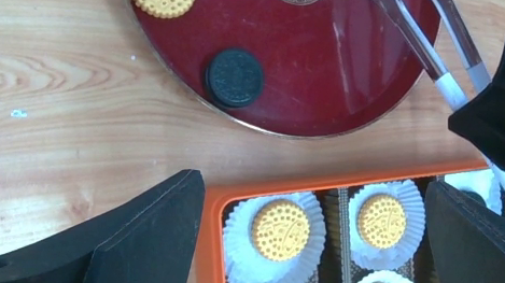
### Which side edge, left or right, would the red tray at (330, 48) leave the frame through if it took the longest horizontal path out?
left

### After spinning the image half a turn, is the red tray at (330, 48) on the right-hand side?
no

